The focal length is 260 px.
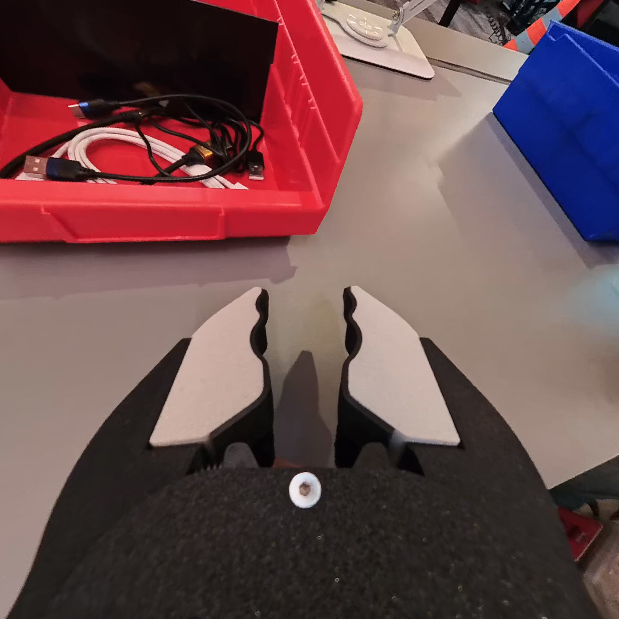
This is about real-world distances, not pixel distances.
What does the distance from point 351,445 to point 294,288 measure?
110 millimetres

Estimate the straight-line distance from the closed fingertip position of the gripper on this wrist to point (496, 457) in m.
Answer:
0.105

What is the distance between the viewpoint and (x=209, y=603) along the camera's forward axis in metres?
0.037

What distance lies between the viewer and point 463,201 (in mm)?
299

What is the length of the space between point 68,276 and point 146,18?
177mm

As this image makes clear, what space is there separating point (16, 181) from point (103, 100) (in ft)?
0.482

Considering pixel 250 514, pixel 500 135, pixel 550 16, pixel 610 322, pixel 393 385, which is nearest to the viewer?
pixel 250 514

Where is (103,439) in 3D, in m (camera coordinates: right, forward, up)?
(-0.049, 0.061, -0.031)

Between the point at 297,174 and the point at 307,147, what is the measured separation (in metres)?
0.018

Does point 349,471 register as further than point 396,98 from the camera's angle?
No

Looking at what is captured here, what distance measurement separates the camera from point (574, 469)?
193 millimetres

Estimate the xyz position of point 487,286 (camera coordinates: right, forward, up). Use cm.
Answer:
(17.2, 25.0, 2.2)

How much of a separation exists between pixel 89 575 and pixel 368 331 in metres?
0.085

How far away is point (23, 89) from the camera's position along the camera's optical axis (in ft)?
0.628

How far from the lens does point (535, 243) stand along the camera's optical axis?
0.993 ft

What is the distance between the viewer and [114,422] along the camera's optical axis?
65 millimetres

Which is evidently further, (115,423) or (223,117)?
(223,117)

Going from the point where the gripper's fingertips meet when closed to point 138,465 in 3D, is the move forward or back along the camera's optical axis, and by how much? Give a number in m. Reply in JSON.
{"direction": "back", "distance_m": 0.087}

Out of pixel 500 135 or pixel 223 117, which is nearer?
pixel 223 117

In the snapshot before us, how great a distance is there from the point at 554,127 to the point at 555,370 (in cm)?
34.0

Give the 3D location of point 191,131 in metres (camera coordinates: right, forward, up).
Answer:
(-0.103, 0.226, 0.155)

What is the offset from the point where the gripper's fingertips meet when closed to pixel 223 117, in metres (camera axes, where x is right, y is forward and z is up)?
(-0.076, 0.091, 0.163)

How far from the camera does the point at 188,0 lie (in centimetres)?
16.8

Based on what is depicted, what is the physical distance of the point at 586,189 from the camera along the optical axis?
0.326 metres

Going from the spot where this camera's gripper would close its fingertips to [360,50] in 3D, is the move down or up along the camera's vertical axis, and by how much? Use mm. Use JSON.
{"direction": "up", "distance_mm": 369}

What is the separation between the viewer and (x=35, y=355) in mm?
135

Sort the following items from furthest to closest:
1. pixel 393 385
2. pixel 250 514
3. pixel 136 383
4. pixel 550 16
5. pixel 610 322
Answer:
pixel 550 16, pixel 610 322, pixel 136 383, pixel 393 385, pixel 250 514
